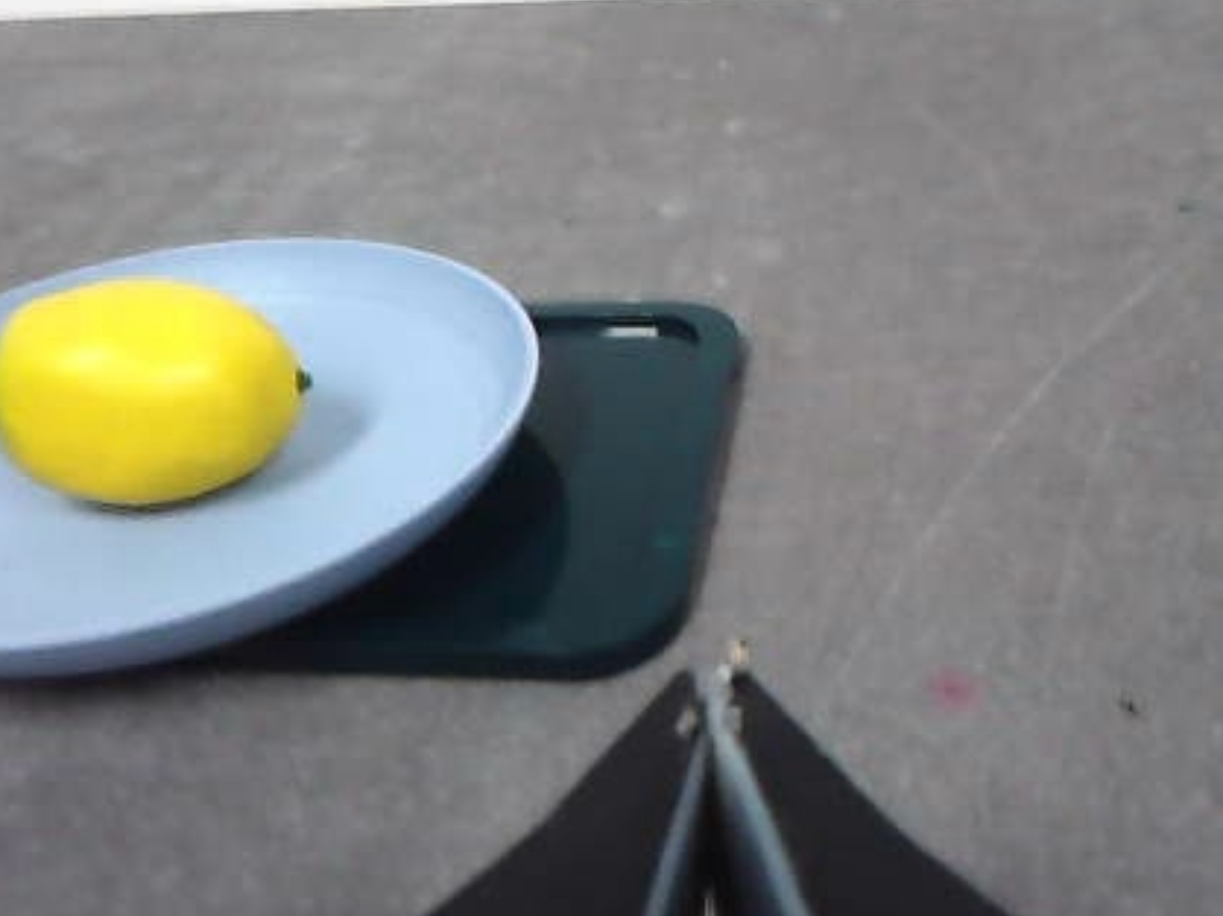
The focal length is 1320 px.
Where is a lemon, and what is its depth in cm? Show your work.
Position in the image: (141, 384)
Opposite edges: (140, 279), (140, 507)
Size in the image = 507 - 279 = 228 px
True size ≈ 5.8 cm
Distance from the camera = focal length × true size / size in the image = 1320 × 5.8 / 228 = 33.6 cm
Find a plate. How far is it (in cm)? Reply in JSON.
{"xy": [411, 411], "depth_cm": 37.5}
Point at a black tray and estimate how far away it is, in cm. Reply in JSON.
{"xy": [615, 487], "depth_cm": 35.2}
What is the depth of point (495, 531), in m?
0.34
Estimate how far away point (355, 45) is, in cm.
69.3
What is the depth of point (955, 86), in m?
0.59
